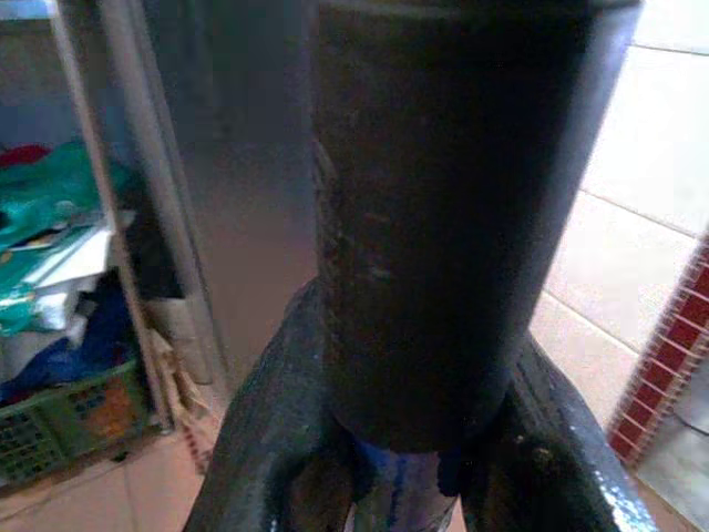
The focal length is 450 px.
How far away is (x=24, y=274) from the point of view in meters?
0.615

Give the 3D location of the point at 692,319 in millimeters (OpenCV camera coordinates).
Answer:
(526, 96, 686)

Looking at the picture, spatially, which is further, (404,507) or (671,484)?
(671,484)

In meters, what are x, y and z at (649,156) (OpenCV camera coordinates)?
(0.453, -0.154, 0.678)

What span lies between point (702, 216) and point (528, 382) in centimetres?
75.6

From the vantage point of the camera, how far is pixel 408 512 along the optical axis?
6.9cm

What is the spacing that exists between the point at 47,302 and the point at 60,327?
4.0 centimetres

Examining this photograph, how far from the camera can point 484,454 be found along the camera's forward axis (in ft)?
0.204

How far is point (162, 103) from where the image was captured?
17.43 inches

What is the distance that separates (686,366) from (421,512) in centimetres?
84.3

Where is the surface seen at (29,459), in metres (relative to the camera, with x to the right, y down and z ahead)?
(-0.584, 0.364, 0.802)

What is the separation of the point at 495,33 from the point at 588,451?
0.165 ft

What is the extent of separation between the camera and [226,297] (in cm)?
57.1

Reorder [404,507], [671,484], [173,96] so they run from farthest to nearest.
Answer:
[671,484], [173,96], [404,507]

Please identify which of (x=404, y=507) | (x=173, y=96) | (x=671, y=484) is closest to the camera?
(x=404, y=507)

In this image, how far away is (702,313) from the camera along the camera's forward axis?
0.672 metres

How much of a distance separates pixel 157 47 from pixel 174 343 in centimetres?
64.5

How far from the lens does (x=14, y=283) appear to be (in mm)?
599

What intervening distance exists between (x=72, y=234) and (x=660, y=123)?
2.995ft

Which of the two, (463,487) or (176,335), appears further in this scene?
(176,335)

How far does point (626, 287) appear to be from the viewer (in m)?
0.767

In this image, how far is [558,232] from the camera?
0.057 m
